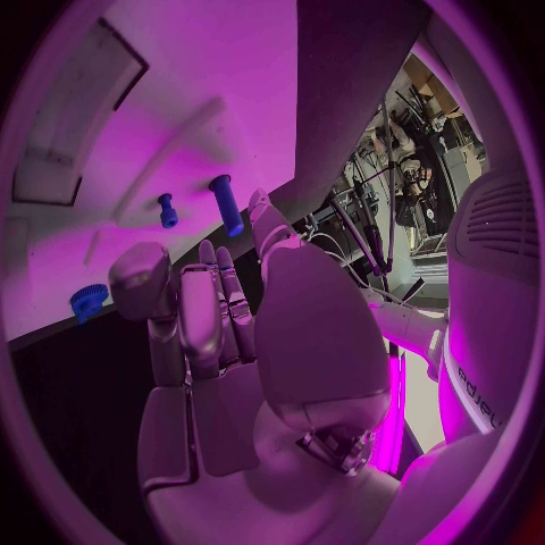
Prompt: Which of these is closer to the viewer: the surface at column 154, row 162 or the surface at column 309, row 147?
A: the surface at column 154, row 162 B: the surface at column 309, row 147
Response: A

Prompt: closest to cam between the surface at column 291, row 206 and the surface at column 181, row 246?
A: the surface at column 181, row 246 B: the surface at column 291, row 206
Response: A

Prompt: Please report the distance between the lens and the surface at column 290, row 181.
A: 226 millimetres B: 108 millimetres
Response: A

